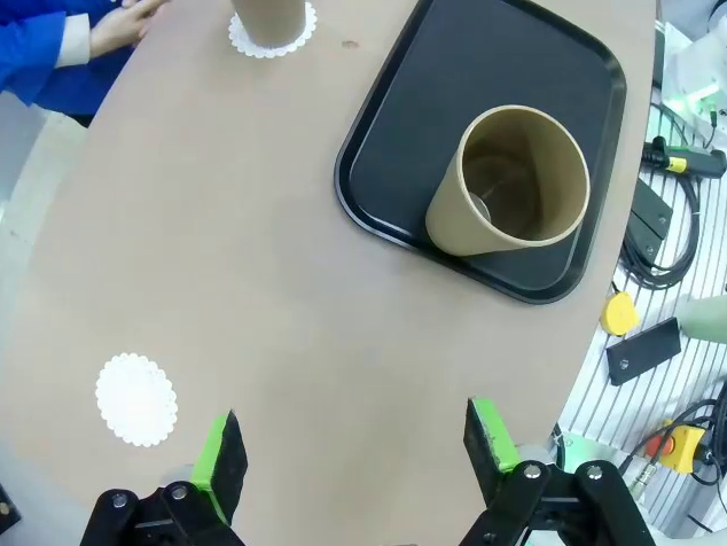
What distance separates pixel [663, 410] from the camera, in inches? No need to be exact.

Maybe 21 in.

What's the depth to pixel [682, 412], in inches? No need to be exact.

Its depth is about 20 in.

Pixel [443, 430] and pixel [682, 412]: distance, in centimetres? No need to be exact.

It's about 46 cm.

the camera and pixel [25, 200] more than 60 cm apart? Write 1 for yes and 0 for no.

1

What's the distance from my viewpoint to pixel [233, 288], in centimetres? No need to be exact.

About 37 cm.

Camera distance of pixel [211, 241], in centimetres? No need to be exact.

It's 37 cm away.

